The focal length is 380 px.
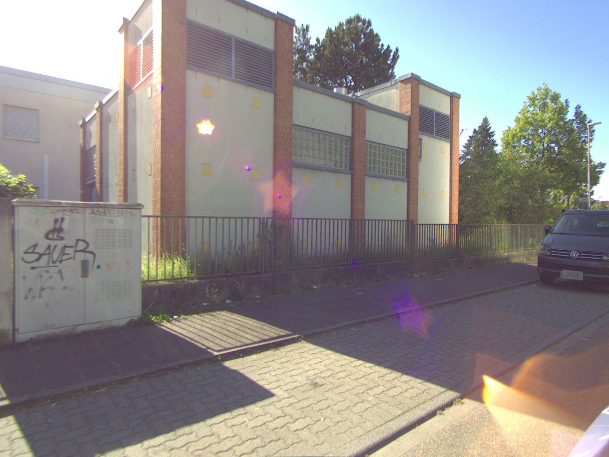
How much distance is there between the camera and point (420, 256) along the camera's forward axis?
10861mm

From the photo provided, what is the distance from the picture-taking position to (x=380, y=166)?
38.9 feet

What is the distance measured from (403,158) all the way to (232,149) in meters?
6.50

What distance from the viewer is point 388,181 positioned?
12048mm

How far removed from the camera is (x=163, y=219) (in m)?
7.34

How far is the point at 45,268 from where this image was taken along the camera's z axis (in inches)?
177

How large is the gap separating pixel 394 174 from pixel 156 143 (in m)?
7.55

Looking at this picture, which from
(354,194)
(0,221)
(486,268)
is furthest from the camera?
(486,268)

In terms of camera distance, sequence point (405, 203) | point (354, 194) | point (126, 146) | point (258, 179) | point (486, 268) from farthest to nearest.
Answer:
1. point (405, 203)
2. point (486, 268)
3. point (354, 194)
4. point (126, 146)
5. point (258, 179)

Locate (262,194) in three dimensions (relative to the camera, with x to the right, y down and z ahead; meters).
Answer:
(-1.01, -0.80, 9.07)

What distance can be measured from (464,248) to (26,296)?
1161 cm

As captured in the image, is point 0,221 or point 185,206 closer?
point 0,221

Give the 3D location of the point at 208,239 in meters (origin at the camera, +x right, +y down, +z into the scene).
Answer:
(-2.05, 0.22, 8.07)

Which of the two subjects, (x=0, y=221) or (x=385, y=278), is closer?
(x=0, y=221)

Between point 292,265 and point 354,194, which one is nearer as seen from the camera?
point 292,265

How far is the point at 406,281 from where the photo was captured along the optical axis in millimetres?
9071

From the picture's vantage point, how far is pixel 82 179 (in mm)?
13792

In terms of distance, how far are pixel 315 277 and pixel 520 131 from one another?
34.6 m

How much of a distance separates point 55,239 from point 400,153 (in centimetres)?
1045

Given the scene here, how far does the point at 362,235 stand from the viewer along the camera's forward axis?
36.8 ft

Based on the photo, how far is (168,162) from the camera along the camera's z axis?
24.7ft

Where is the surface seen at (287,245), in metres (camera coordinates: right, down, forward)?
(-0.39, 0.39, 8.77)

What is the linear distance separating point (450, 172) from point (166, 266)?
11.6 metres
